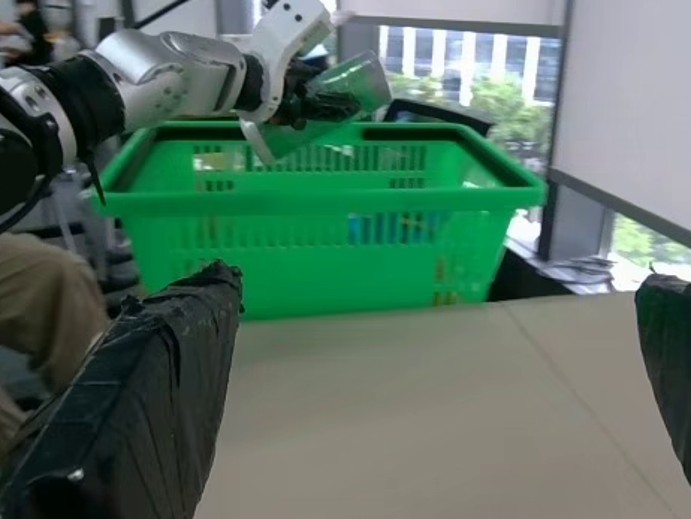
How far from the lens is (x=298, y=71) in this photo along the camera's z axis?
0.521m

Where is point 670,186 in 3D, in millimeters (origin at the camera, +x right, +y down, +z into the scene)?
(513, -116, 898)

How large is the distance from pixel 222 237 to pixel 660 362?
44.9cm

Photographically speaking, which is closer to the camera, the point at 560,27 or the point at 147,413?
the point at 147,413

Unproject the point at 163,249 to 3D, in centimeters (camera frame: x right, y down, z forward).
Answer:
(-15.5, -0.9, 51.1)

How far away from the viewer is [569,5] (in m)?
1.065

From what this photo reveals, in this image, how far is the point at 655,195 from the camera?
3.040 ft

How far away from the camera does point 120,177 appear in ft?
1.690

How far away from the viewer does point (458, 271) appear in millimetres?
574

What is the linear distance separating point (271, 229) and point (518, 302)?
258mm

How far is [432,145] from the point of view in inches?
31.87

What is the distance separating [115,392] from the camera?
62 mm

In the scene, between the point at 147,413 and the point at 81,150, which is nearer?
the point at 147,413

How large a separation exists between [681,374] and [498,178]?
1.856ft

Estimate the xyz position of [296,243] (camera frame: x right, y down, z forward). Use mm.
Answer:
(-43, -15, 529)

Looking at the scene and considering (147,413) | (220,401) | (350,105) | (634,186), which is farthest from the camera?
(634,186)

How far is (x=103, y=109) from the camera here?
38.7 cm

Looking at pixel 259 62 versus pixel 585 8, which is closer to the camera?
pixel 259 62

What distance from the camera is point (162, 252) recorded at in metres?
0.514

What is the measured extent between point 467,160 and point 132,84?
0.464 m

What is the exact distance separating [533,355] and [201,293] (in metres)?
0.459

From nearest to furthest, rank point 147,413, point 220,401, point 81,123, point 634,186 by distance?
1. point 147,413
2. point 220,401
3. point 81,123
4. point 634,186
